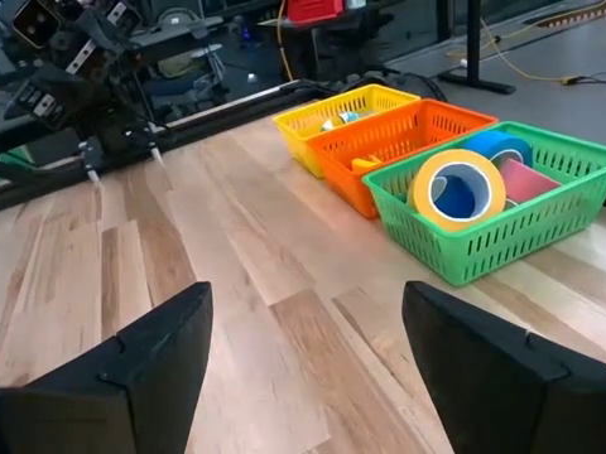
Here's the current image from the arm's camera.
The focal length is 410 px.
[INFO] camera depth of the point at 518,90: 2884mm
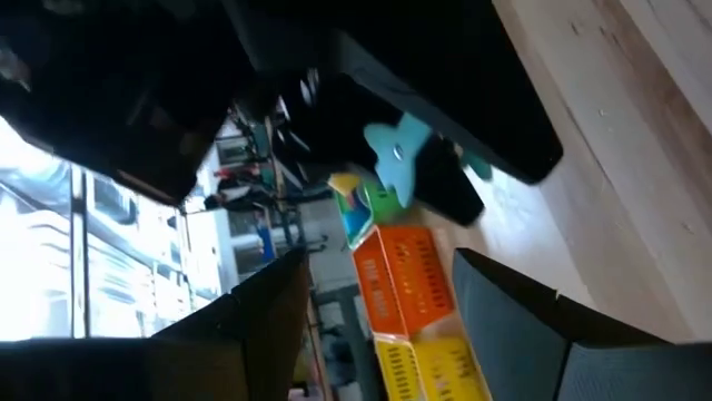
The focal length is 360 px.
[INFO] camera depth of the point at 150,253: 3293mm
